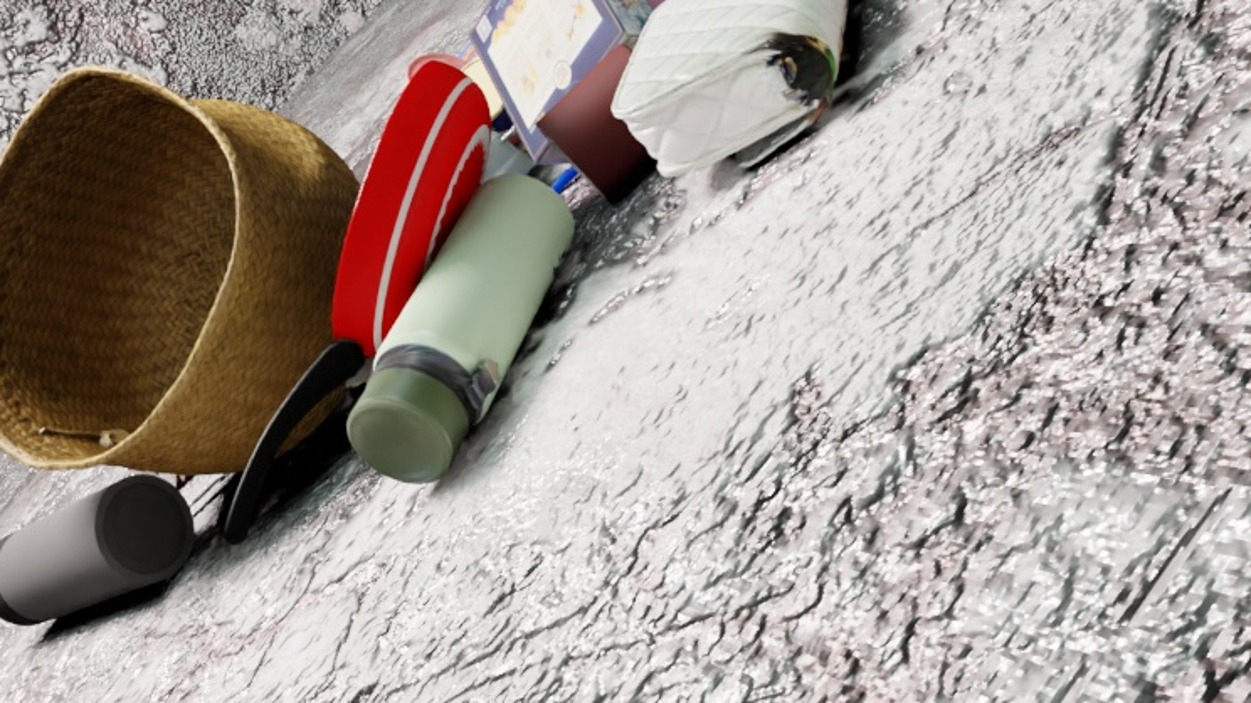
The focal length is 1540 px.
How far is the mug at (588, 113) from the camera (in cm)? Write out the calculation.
Edges: (544, 135), (631, 49)
Real size across the line of sight ≈ 8.6 cm
Apparent size = √((631 − 544)² + (135 − 49)²) = 122 px
Distance = focal length × real size / apparent size = 1540 × 8.6 / 122 = 108.6 cm
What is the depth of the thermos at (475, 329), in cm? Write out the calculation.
Edges: (547, 188), (377, 472)
Real size across the line of sight ≈ 20.7 cm
Apparent size = √((547 − 377)² + (472 − 188)²) = 331 px
Distance = focal length × real size / apparent size = 1540 × 20.7 / 331 = 96.3 cm
